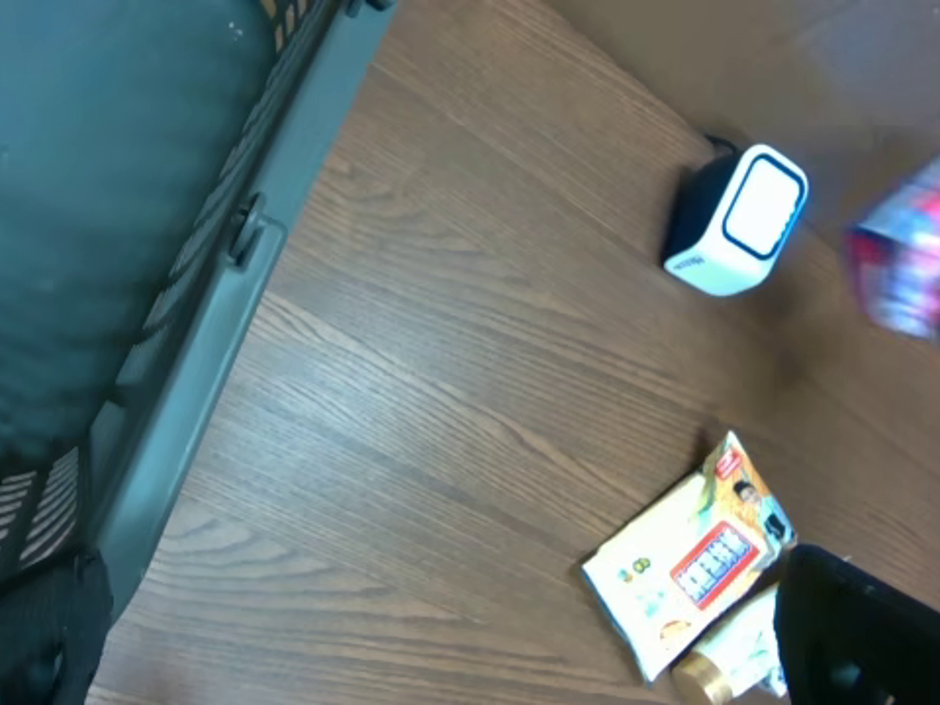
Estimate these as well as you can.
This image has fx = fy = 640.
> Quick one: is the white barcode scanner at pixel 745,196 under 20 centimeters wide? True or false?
True
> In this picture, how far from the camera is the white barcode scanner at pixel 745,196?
57.5 centimeters
